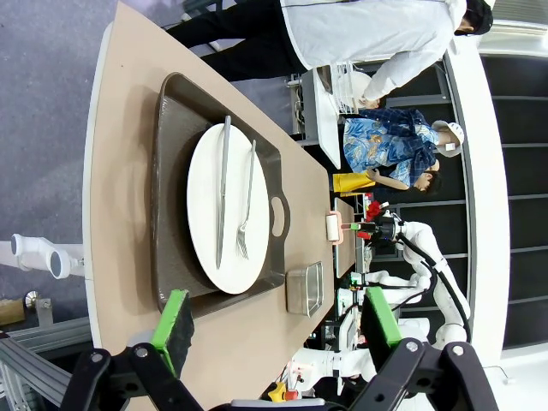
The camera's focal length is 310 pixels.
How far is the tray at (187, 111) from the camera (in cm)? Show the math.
Actual size ≈ 28.6 cm
Opposite edges: (219, 309), (222, 105)
Size in the image = √((222 - 219)² + (309 - 105)²) = 204 px
Distance = focal length × actual size / size in the image = 310 × 28.6 / 204 = 43.5 cm
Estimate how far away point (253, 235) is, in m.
0.532
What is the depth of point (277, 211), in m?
0.708
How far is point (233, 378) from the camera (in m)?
0.458
